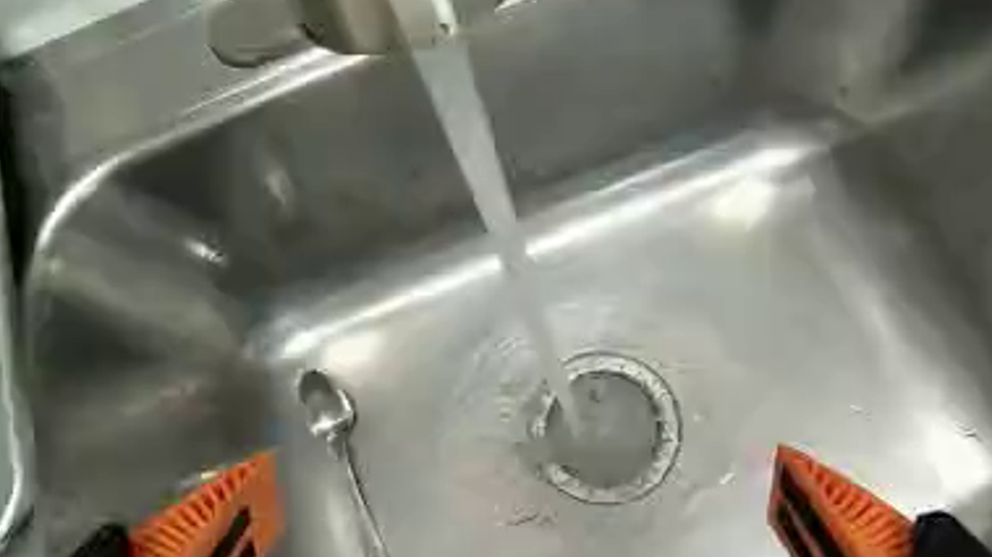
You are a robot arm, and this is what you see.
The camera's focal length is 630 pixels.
Q1. Planning a pinch grasp: is the drain seen at x=608, y=464 narrower than the 6 centimeters finger gap? True or false?
A1. False

Q2. depth of the small metal spoon seen at x=328, y=406
Tell me briefly.
A2. About 47.8 centimeters.

